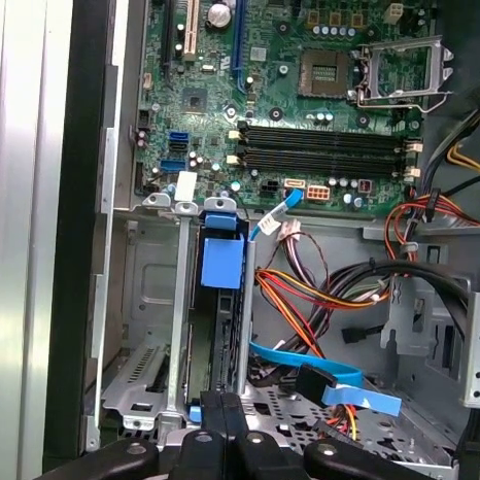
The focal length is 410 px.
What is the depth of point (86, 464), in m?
0.099
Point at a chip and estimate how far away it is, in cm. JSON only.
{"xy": [324, 67], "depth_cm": 34.8}
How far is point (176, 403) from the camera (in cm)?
22.6
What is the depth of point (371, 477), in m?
0.098
